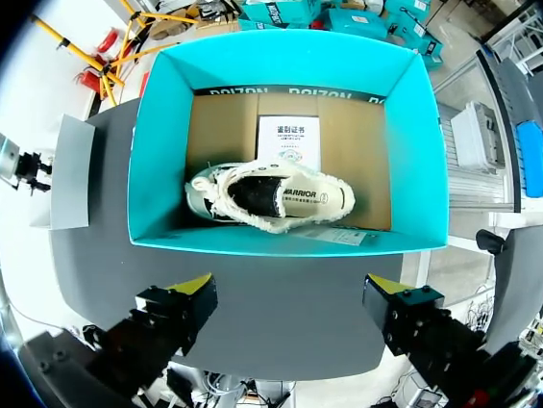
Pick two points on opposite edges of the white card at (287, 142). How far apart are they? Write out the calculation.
Actual span ≈ 11.0 cm
Edges: (258, 142), (319, 143)
Apparent span = √((319 − 258)² + (143 − 142)²) = 61 px
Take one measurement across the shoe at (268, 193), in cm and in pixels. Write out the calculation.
Actual span ≈ 8.9 cm
Edges: (267, 161), (271, 232)
Apparent span = √((271 − 267)² + (232 − 161)²) = 71 px
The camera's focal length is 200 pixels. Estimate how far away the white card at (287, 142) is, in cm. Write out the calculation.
Distance = focal length × actual span ÷ apparent span = 200 × 11.0 ÷ 61 = 36.1 cm
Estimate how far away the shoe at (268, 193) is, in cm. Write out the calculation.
Distance = focal length × actual span ÷ apparent span = 200 × 8.9 ÷ 71 = 25.1 cm
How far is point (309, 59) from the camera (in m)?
0.250
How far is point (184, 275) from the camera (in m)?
0.348
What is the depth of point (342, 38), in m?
0.201
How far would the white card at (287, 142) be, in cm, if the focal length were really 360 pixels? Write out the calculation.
Distance = focal length × actual span ÷ apparent span = 360 × 11.0 ÷ 61 = 64.9 cm
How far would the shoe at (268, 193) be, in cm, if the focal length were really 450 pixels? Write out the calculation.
Distance = focal length × actual span ÷ apparent span = 450 × 8.9 ÷ 71 = 56.4 cm
